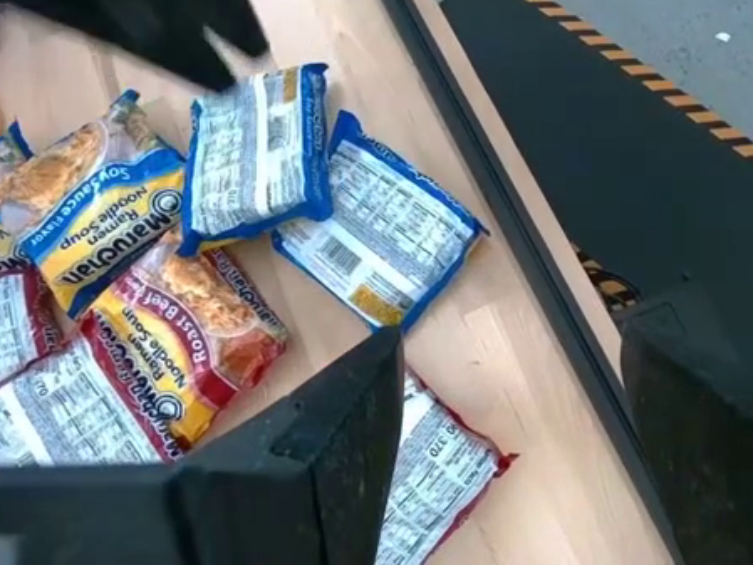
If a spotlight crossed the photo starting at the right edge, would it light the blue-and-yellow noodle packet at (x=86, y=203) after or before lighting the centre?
After
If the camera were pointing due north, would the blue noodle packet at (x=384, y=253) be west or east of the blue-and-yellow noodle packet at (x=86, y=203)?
East
